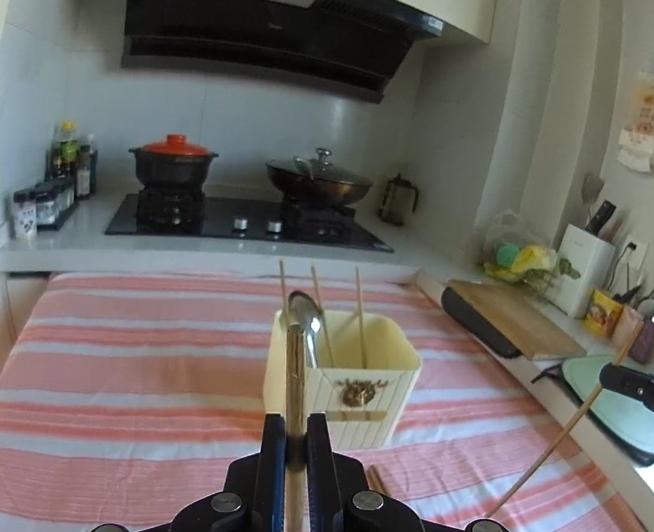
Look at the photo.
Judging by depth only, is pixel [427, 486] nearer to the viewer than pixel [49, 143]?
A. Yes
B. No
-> A
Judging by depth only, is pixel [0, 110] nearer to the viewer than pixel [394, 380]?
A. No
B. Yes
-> A
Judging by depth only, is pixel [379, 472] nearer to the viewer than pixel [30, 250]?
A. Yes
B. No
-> A
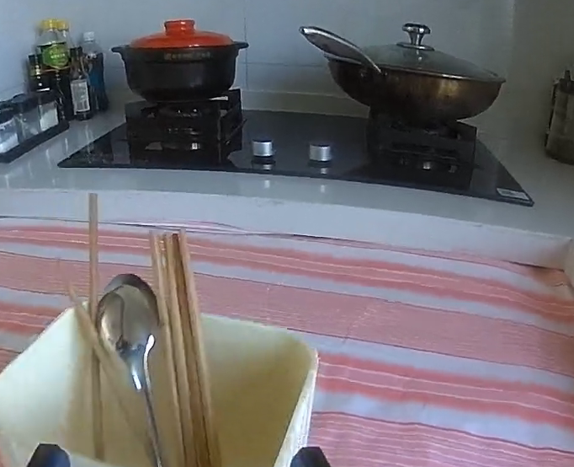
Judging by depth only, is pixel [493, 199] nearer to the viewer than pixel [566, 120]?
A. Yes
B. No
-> A
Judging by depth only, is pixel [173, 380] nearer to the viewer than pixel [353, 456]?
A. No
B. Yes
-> B
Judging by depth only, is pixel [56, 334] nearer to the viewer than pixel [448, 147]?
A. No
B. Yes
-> B
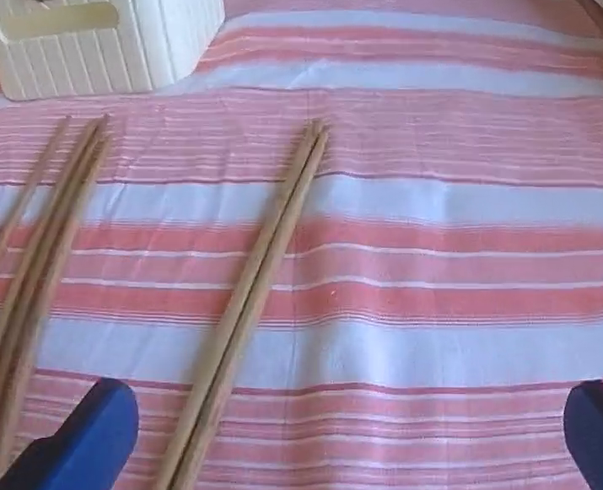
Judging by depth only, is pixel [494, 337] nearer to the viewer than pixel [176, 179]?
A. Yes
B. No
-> A
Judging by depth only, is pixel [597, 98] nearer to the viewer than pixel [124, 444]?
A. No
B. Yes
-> A
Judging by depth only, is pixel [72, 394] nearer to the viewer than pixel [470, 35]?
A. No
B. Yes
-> B
